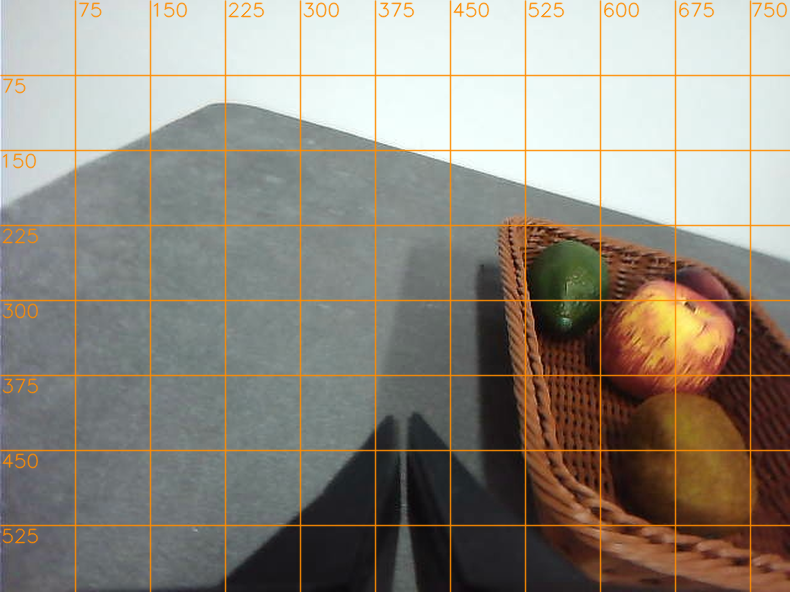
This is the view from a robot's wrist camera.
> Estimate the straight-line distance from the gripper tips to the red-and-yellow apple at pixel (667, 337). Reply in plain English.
approx 24.8 centimetres
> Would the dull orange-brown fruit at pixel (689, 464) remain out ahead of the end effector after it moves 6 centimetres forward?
Yes.
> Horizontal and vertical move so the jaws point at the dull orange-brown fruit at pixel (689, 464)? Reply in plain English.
The offset is 12.7 centimetres to the right and 8.8 centimetres down.
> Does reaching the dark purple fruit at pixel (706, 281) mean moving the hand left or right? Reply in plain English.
I'd say right.
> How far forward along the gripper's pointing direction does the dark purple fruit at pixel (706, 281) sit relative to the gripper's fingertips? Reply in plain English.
Close to 26.3 centimetres.
